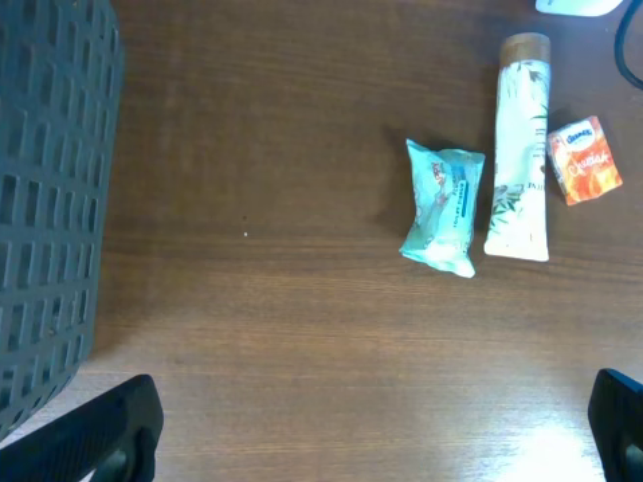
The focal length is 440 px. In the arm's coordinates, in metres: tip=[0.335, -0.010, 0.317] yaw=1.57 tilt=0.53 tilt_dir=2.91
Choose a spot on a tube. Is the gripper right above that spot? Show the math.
Tube: at (518, 220)
Spot straight below the gripper: (332, 296)
Error right in the picture ~ 0.168 m
Error up in the picture ~ 0.073 m
Picture right, in the arm's axes = (cos(yaw), sin(yaw)) = (cos(1.57), sin(1.57)) = (0.001, 1.000)
Picture up, in the arm's axes = (-sin(yaw), cos(yaw)) = (-1.000, 0.001)
Move = error right * picture right + error up * picture up = 0.168 * (0.001, 1.000) + 0.073 * (-1.000, 0.001) = (-0.073, 0.168) m
New position = tip + move = (0.335, -0.010) + (-0.073, 0.168) = (0.262, 0.158) m
Length of the move = sqrt((-0.073)**2 + 0.168**2) = 0.183 m
Lined up (within 0.02 m)? 0.183 >= 0.02, so no
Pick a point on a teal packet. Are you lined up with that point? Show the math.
Teal packet: at (447, 169)
Spot straight below the gripper: (332, 296)
Error right in the picture ~ 0.102 m
Error up in the picture ~ 0.119 m
Picture right, in the arm's axes = (cos(yaw), sin(yaw)) = (cos(1.57), sin(1.57)) = (0.001, 1.000)
Picture up, in the arm's axes = (-sin(yaw), cos(yaw)) = (-1.000, 0.001)
Move = error right * picture right + error up * picture up = 0.102 * (0.001, 1.000) + 0.119 * (-1.000, 0.001) = (-0.119, 0.102) m
New position = tip + move = (0.335, -0.010) + (-0.119, 0.102) = (0.216, 0.092) m
Length of the move = sqrt((-0.119)**2 + 0.102**2) = 0.157 m
Lined up (within 0.02 m)? 0.157 >= 0.02, so no
